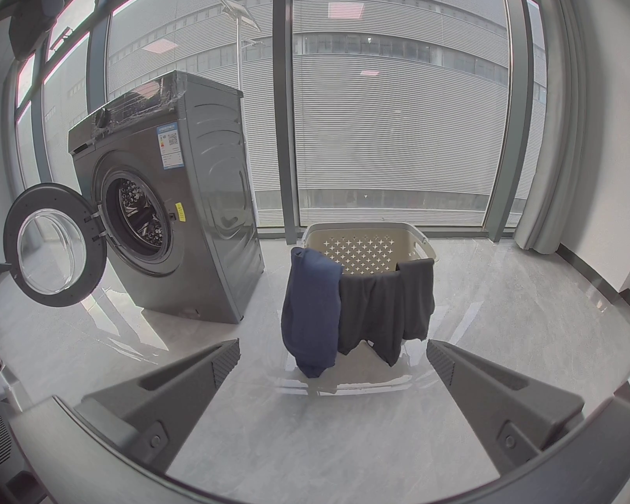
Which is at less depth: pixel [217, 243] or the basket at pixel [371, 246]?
pixel [217, 243]
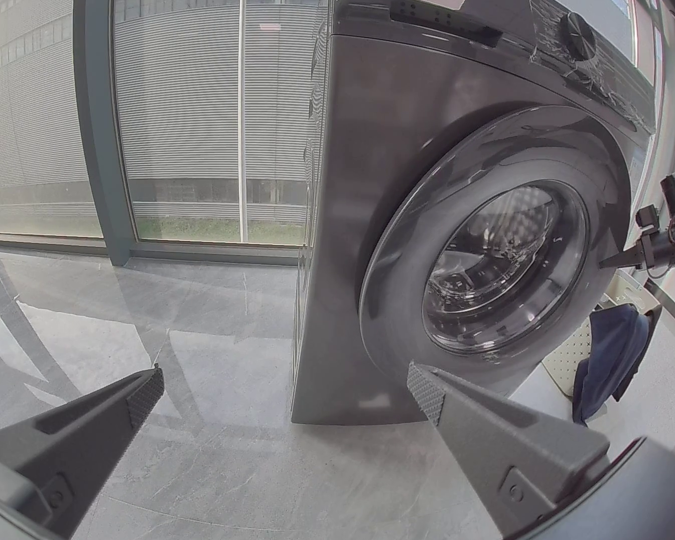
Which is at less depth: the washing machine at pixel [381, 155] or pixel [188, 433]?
the washing machine at pixel [381, 155]
